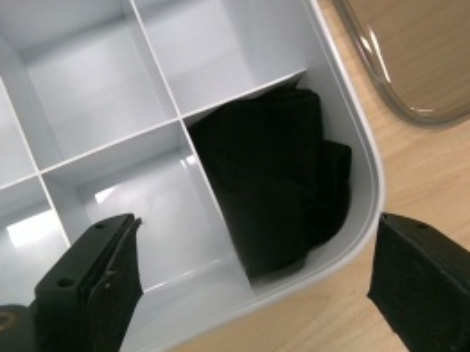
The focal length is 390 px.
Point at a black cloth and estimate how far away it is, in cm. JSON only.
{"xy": [277, 167], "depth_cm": 17.2}
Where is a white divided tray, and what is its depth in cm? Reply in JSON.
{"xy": [20, 103], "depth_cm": 17.2}
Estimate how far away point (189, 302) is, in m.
0.173
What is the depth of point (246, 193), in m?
0.165
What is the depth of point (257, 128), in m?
0.171
